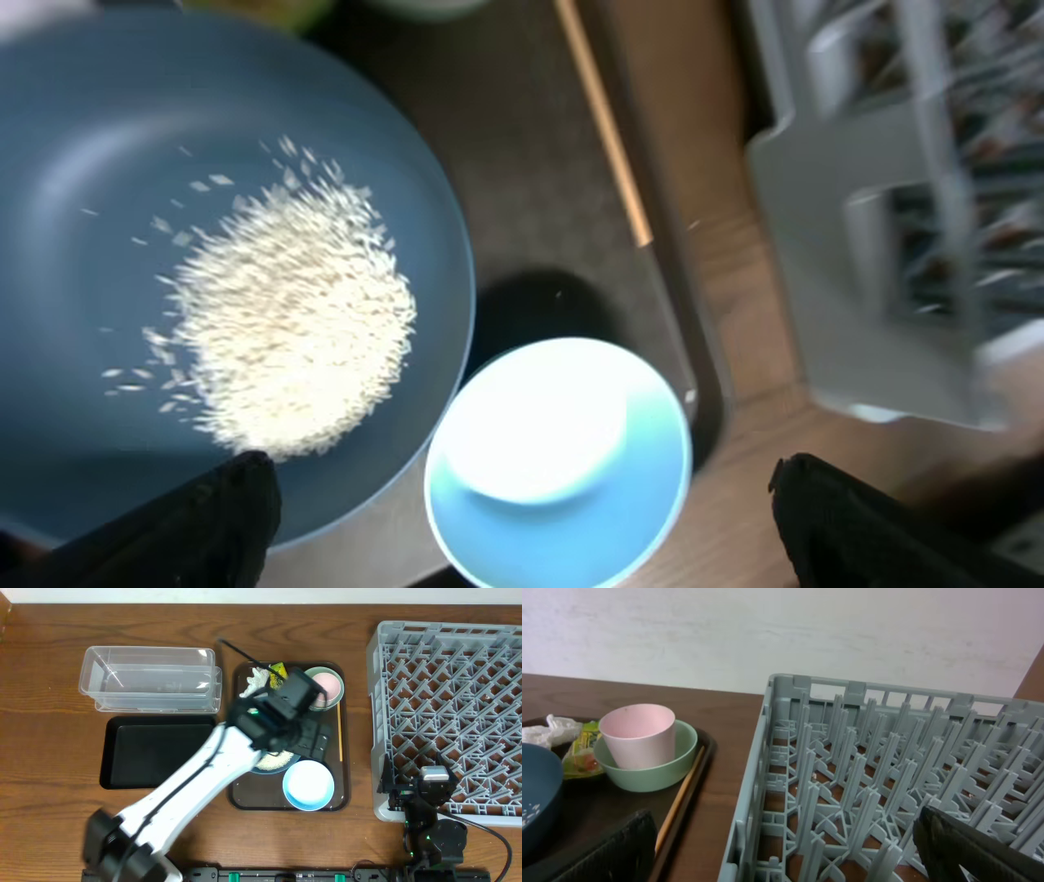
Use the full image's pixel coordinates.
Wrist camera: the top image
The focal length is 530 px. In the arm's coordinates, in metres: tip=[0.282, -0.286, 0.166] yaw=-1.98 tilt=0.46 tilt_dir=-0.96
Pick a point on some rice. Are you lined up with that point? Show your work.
Rice: pixel (286, 326)
Where the gripper would land: (444, 354)
Offset right in the image: about -0.068 m
Offset up in the image: about 0.010 m
Image right, in the arm's axes = (cos(yaw), sin(yaw)) = (cos(-1.98), sin(-1.98)) = (-0.398, -0.917)
Image up, in the arm's axes = (-sin(yaw), cos(yaw)) = (0.917, -0.398)
Move = offset right * image right + offset up * image up = -0.068 * (-0.398, -0.917) + 0.010 * (0.917, -0.398) = (0.036, 0.058) m
Target = tip + move = (0.282, -0.286) + (0.036, 0.058) = (0.318, -0.228) m
Distance to move = sqrt(0.036^2 + 0.058^2) = 0.068 m
Lined up (within 0.02 m)? 0.068 >= 0.02, so no
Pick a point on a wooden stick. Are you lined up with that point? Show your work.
Wooden stick: pixel (610, 142)
Where the gripper would land: (444, 354)
Offset right in the image: about 0.085 m
Offset up in the image: about 0.100 m
Image right, in the arm's axes = (cos(yaw), sin(yaw)) = (cos(-1.98), sin(-1.98)) = (-0.398, -0.917)
Image up, in the arm's axes = (-sin(yaw), cos(yaw)) = (0.917, -0.398)
Move = offset right * image right + offset up * image up = 0.085 * (-0.398, -0.917) + 0.100 * (0.917, -0.398) = (0.058, -0.118) m
Target = tip + move = (0.282, -0.286) + (0.058, -0.118) = (0.340, -0.404) m
Distance to move = sqrt(0.058^2 + (-0.118)^2) = 0.131 m
Lined up (within 0.02 m)? 0.131 >= 0.02, so no
